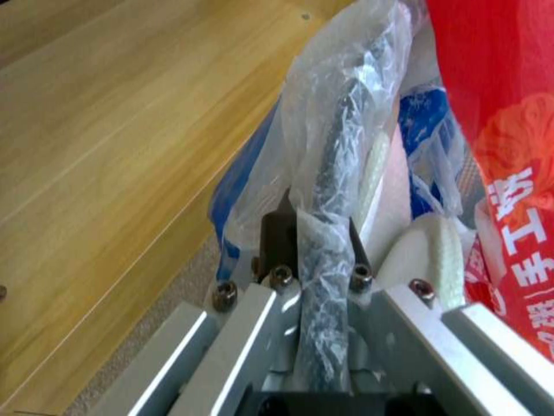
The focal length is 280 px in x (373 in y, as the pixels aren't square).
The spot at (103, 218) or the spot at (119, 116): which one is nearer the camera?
spot at (103, 218)
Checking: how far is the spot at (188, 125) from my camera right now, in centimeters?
35.6
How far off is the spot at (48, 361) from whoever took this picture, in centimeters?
23.5
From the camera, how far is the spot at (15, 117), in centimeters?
32.6
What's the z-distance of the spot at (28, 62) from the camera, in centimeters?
36.4
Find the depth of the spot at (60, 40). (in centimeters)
38.9
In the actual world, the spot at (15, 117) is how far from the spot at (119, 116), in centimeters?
11.2
